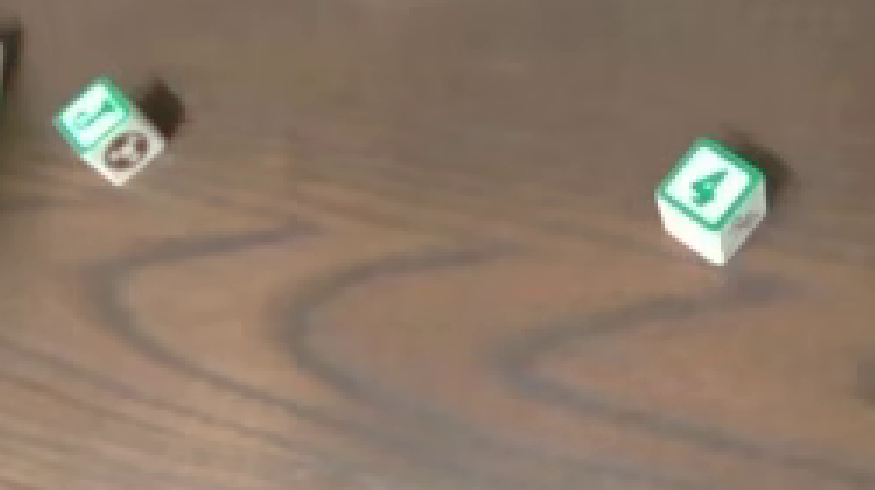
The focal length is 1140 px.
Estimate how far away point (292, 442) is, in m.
0.446
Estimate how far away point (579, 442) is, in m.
0.419
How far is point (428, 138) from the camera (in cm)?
48.7
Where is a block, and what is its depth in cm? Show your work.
Pixel: (712, 197)
Edges: (684, 239), (745, 158)
Size in the image = √((745 − 684)² + (239 − 158)²) = 101 px
True size ≈ 3.7 cm
Distance = focal length × true size ÷ size in the image = 1140 × 3.7 ÷ 101 = 41.8 cm
